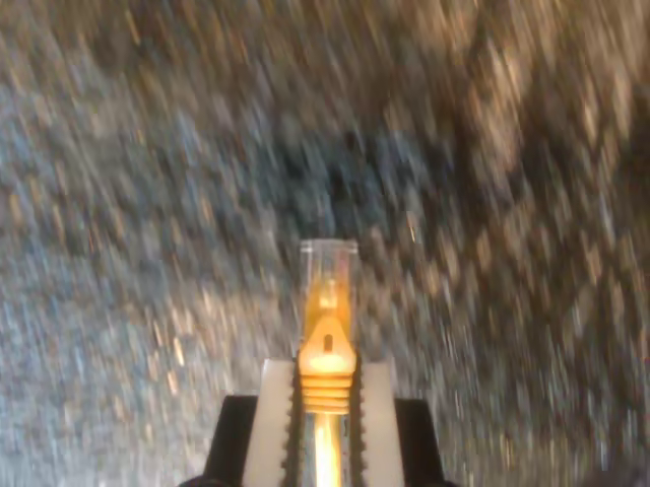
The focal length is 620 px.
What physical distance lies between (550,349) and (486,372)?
0.073 ft

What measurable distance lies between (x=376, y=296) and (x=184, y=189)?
0.214 feet

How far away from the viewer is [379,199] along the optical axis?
176 millimetres

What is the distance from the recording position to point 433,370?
0.20 meters

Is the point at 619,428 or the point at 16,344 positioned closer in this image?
the point at 16,344

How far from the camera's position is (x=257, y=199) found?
17.1 centimetres

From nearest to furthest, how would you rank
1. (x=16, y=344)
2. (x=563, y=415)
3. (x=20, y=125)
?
1. (x=20, y=125)
2. (x=16, y=344)
3. (x=563, y=415)

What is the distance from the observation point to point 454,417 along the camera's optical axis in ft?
0.69

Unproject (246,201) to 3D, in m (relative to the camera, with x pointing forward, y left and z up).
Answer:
(0.171, 0.024, 0.011)

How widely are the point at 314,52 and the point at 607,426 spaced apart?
0.544 feet

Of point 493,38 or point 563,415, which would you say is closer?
point 493,38

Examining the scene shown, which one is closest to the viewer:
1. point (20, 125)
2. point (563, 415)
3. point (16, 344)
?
point (20, 125)

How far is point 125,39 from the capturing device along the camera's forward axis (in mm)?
151

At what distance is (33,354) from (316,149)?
0.327 ft

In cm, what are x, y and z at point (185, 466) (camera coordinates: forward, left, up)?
(20.1, 4.7, -7.3)

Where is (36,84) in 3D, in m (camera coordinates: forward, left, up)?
(0.152, 0.072, 0.038)

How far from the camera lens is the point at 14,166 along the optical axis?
0.16 meters

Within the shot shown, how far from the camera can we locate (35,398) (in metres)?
0.18

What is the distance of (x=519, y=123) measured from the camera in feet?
0.57

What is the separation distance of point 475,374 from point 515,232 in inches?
1.99

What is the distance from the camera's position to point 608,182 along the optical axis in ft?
0.60

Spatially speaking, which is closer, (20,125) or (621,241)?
(20,125)

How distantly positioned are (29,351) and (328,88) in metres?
0.11
